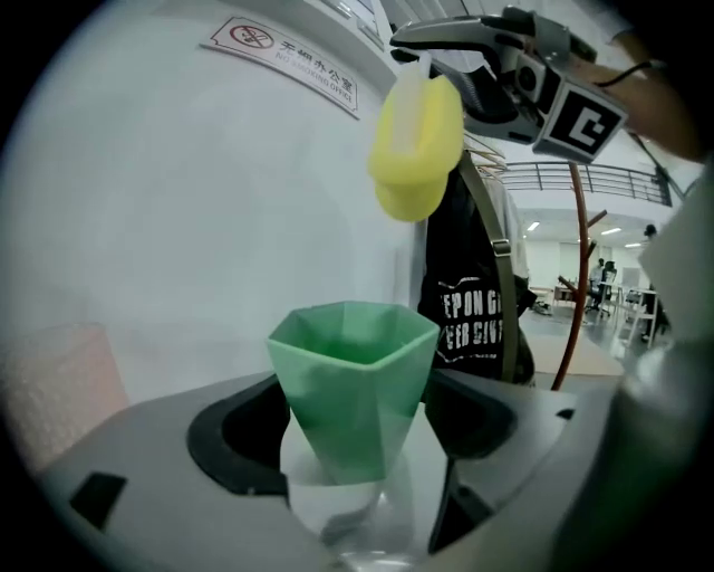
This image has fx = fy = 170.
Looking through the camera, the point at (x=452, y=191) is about 26 cm away.
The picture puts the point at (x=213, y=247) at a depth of 11 cm.
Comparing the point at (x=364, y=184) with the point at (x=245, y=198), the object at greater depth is the point at (x=364, y=184).
